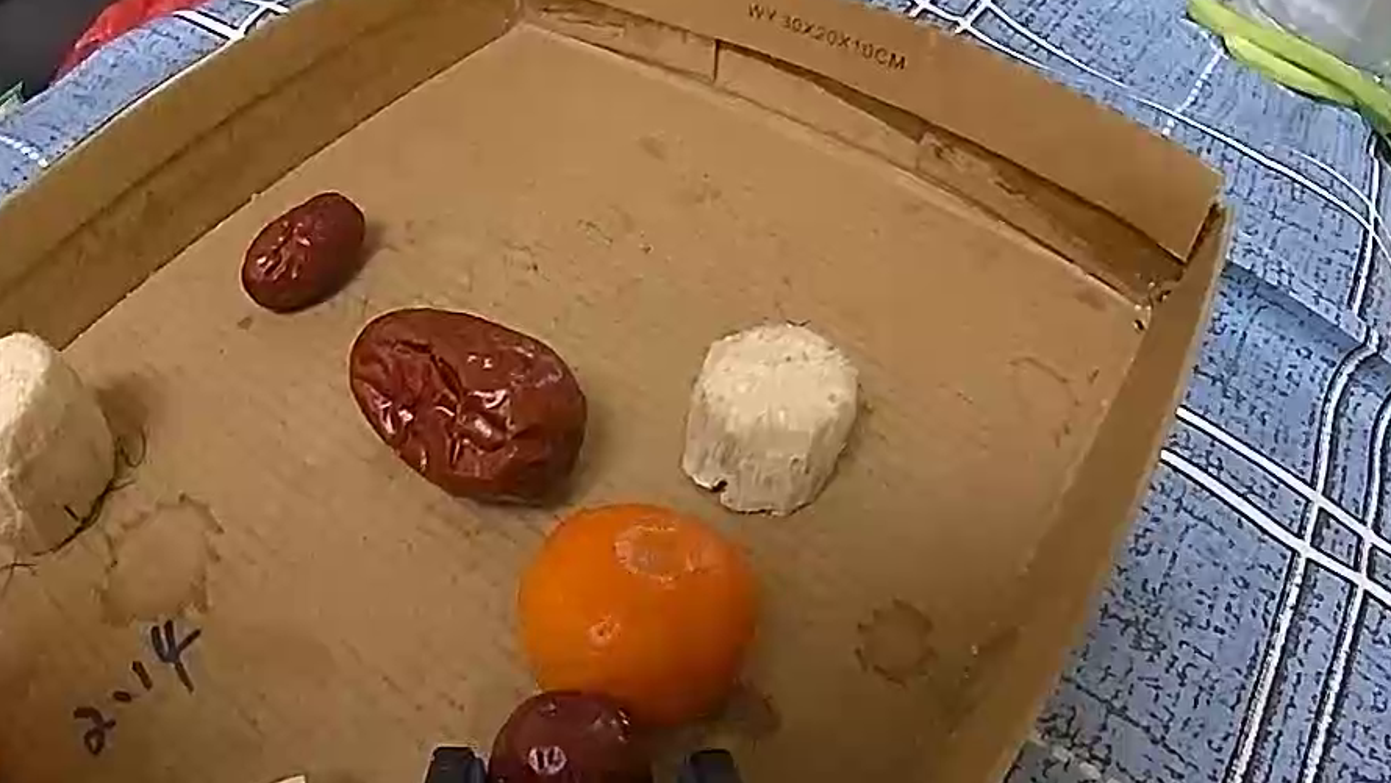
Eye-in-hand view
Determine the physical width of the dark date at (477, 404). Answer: 2.7cm
